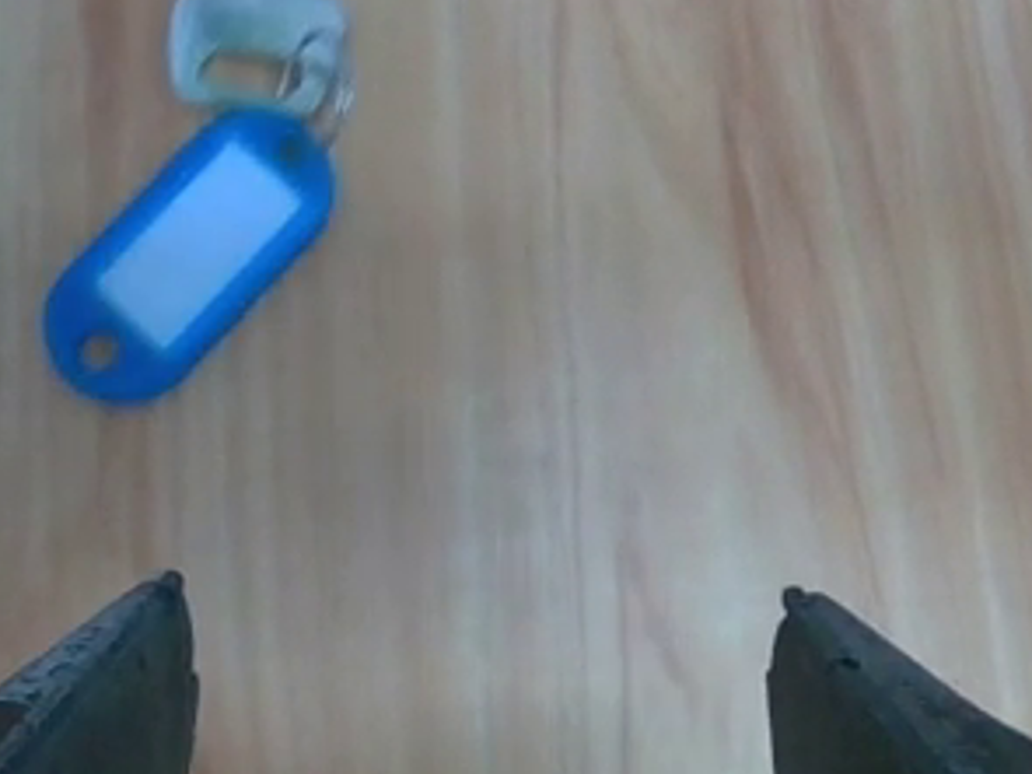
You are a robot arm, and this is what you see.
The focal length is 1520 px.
Would the small key at (257, 22) have a bigger row number than the blue plastic tag at (187, 260) in an image array where row 0 is the top?
=> No.
Suppose the blue plastic tag at (187, 260) and a cup placed at the exact middle of the image trade positions. Which way does the blue plastic tag at (187, 260) travel, left or right?
=> Right.
